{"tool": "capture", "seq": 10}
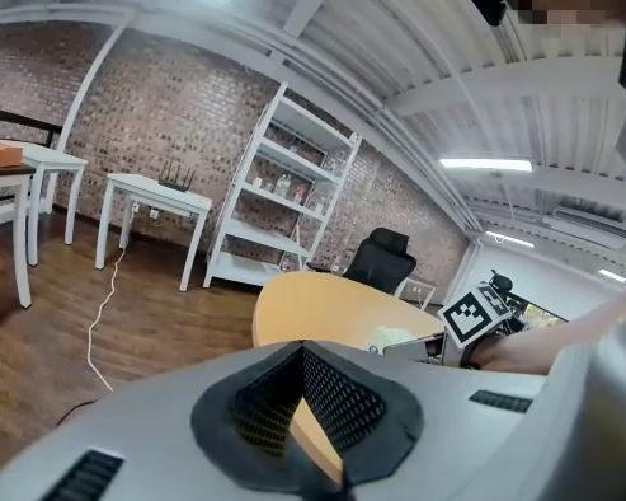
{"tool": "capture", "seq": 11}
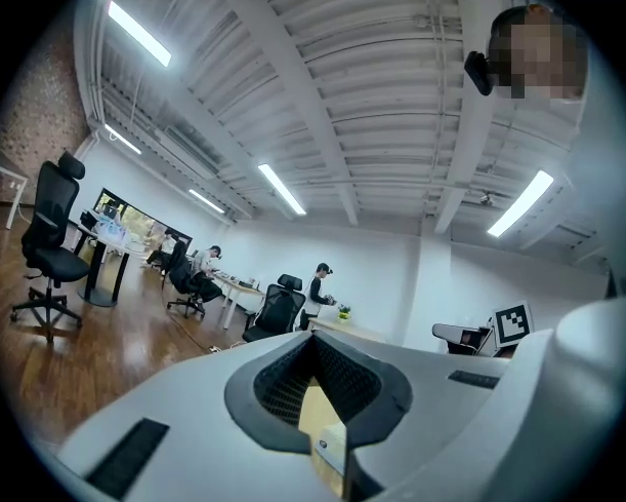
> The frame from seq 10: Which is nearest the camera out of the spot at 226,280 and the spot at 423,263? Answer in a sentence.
The spot at 226,280 is in front.
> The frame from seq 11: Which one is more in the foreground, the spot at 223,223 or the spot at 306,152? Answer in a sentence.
That's the spot at 306,152.
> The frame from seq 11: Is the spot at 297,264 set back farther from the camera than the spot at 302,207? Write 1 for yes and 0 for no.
1
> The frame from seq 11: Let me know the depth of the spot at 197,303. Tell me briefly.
2.05 m from the camera.
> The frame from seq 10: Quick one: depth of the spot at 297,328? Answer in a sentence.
I'd estimate 0.41 m.
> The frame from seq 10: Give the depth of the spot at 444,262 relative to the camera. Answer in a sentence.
It's about 4.32 m away.
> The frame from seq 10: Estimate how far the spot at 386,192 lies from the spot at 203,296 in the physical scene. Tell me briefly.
2.78 m or so.
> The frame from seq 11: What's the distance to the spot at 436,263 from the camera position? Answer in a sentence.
The camera is 2.08 m from the spot at 436,263.
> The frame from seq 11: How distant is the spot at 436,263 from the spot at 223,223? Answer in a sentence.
They're about 5.85 m apart.
